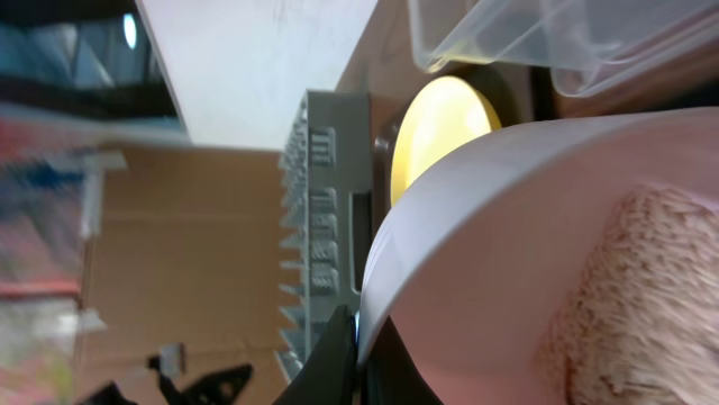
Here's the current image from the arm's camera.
How far from the white panel at (x=248, y=68) is the point at (x=102, y=322)? (in centimetres) Just the number.

80.2

How far from the point at (x=90, y=353) is the point at (x=633, y=90)? (in centimetres) Just the number.

124.5

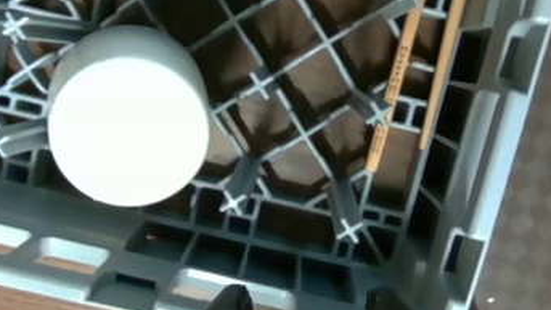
How far from the white cup at (x=126, y=119) is the point at (x=69, y=174)? (in centimetres) Just the number.

2.9

How far from the point at (x=45, y=252) is the point at (x=410, y=158)? (in centimetres) Just the number.

20.6

